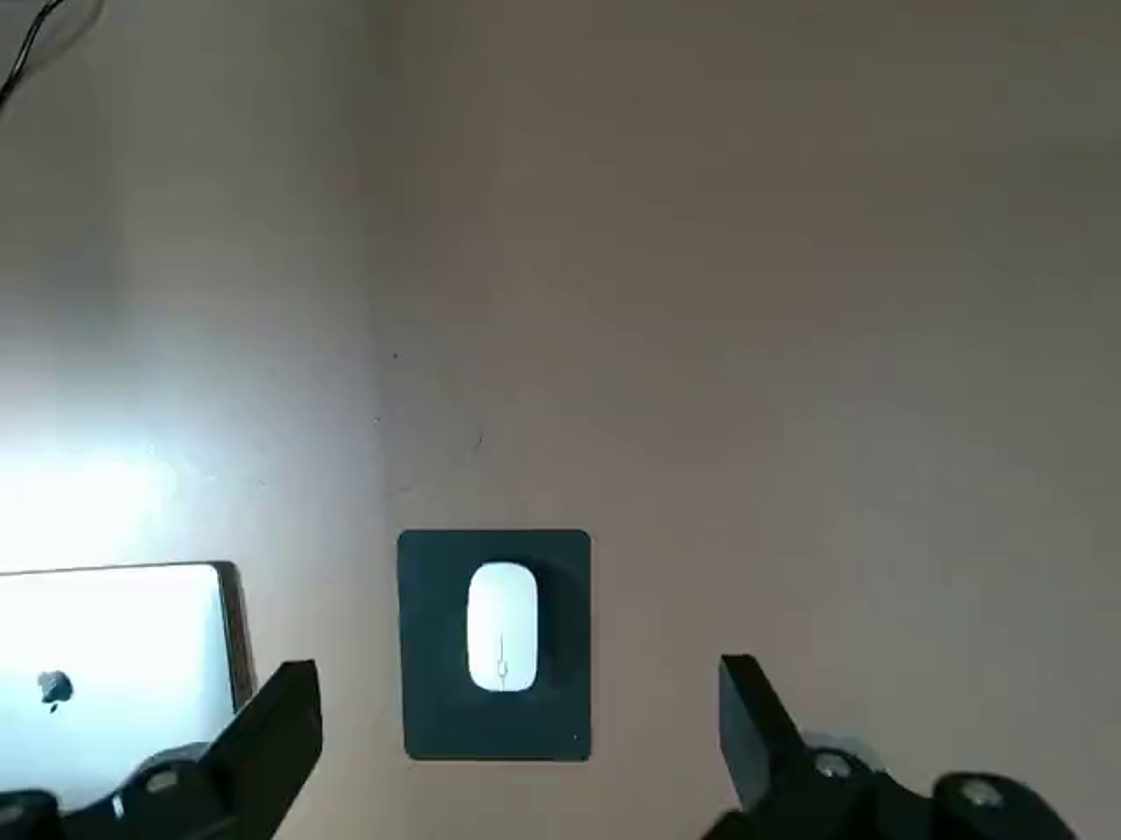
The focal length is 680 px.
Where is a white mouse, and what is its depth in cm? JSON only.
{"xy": [503, 587], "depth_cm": 55.6}
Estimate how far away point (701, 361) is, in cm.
55.5
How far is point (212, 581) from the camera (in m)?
0.58
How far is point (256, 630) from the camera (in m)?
0.59
